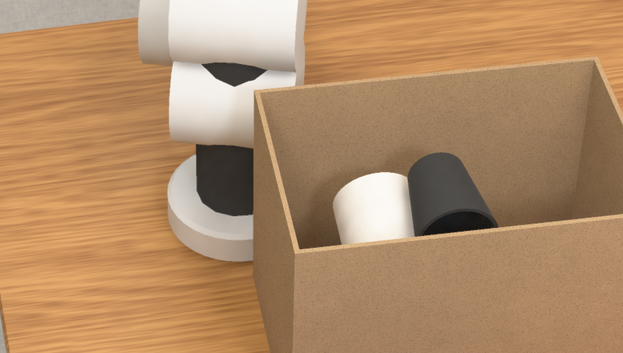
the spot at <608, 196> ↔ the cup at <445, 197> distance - 0.18 meters.
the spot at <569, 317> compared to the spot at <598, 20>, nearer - The spot at <569, 317>.
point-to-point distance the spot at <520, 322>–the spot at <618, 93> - 0.47 meters.
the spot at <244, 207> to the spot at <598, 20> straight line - 0.50 meters.
